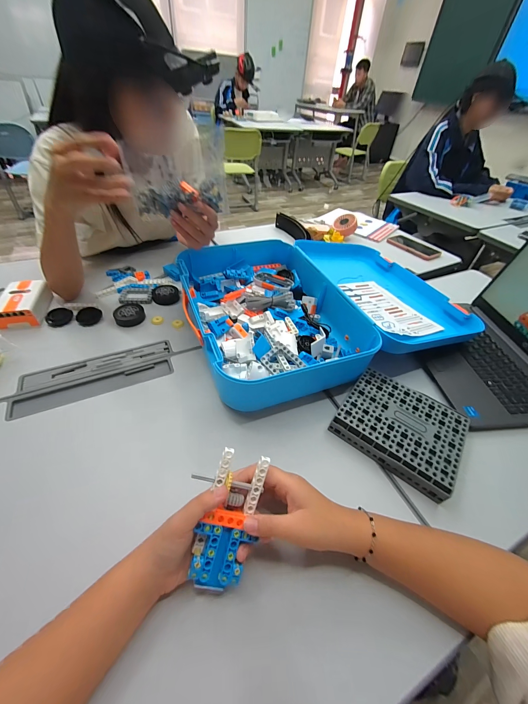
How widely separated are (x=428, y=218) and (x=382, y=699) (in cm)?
145.7

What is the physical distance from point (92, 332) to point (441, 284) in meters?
0.883

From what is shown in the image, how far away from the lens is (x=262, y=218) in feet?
8.290

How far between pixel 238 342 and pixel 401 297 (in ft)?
1.391

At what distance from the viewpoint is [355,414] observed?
1.355 feet

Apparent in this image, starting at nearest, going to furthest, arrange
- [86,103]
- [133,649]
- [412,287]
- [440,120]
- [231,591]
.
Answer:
[133,649] < [231,591] < [86,103] < [412,287] < [440,120]

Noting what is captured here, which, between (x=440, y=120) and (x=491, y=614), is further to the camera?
(x=440, y=120)

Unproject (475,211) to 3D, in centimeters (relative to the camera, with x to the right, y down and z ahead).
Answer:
(92.1, -61.3, 118.9)

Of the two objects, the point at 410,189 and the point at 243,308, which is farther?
the point at 410,189

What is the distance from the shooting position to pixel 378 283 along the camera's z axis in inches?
27.26

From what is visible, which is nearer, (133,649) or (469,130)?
(133,649)

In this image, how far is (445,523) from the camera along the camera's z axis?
35.8cm

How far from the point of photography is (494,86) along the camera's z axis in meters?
1.155

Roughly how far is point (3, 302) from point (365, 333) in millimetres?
675

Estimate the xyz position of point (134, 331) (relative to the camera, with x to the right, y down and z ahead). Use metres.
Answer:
(-0.262, -0.041, 0.554)

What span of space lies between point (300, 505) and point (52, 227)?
555 millimetres

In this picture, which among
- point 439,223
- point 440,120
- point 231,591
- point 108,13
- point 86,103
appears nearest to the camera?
point 231,591

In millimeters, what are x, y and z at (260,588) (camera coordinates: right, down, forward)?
(-3, 256, 296)

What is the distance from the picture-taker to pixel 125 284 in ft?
2.104

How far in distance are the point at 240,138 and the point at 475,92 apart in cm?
148.5

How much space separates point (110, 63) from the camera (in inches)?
16.71

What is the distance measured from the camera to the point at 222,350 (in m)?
0.480

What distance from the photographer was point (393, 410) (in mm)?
425
